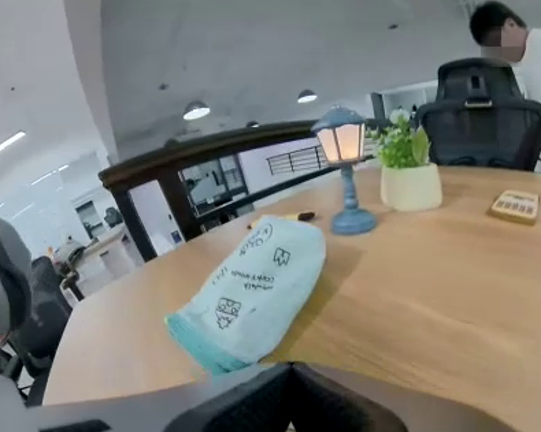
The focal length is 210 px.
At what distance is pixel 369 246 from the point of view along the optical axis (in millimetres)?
246

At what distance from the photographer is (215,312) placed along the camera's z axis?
0.608 feet

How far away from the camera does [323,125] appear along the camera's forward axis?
10.56 inches

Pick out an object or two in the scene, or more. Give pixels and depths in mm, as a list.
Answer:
- pouch [249, 286]: 190 mm

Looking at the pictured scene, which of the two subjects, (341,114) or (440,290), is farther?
(341,114)

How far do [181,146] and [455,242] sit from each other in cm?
68.1

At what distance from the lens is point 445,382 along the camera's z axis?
6.8 centimetres

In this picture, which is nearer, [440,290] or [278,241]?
[440,290]

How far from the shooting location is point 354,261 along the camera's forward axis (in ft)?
0.73

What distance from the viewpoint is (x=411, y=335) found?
0.11 m

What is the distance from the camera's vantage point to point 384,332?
120 mm

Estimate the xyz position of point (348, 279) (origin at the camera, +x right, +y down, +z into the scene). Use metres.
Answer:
(0.080, 0.064, 0.195)

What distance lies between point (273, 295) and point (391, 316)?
0.339 feet

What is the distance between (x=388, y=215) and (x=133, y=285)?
494 millimetres

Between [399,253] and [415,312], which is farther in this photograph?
[399,253]

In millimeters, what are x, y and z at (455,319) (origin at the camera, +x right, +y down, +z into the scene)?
(137, 71, 104)

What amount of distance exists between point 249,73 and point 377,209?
5439 mm

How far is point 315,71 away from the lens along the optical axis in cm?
496.2
